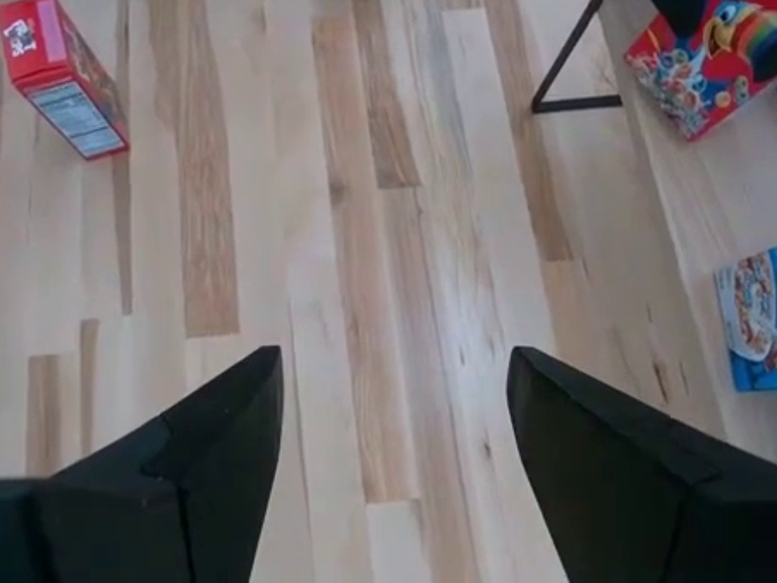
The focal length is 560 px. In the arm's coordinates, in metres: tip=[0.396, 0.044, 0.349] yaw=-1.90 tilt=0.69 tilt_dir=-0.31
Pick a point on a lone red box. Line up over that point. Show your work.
Lone red box: at (61, 74)
Spot straight below the gripper: (366, 444)
Error right in the picture: about -0.223 m
Error up in the picture: about 0.249 m
Picture right, in the arm's axes = (cos(yaw), sin(yaw)) = (cos(-1.90), sin(-1.90)) = (-0.323, -0.946)
Picture up, in the arm's axes = (-sin(yaw), cos(yaw)) = (0.946, -0.323)
Move = error right * picture right + error up * picture up = -0.223 * (-0.323, -0.946) + 0.249 * (0.946, -0.323) = (0.308, 0.131) m
New position = tip + move = (0.396, 0.044) + (0.308, 0.131) = (0.704, 0.175) m
Distance to move = sqrt(0.308^2 + 0.131^2) = 0.335 m
Lined up already (within 0.02 m)? 0.335 >= 0.02, so no
